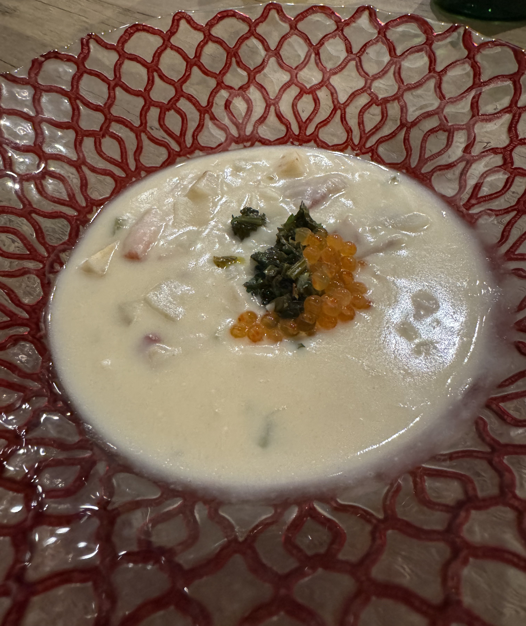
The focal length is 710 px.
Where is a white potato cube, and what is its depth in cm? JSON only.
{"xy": [169, 298], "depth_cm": 21.5}
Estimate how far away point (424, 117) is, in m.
0.250
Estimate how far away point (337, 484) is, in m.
0.182
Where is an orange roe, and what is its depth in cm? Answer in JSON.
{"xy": [315, 307], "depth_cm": 20.4}
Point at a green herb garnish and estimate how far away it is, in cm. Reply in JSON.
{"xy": [284, 268], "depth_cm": 21.0}
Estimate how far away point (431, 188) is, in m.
0.247
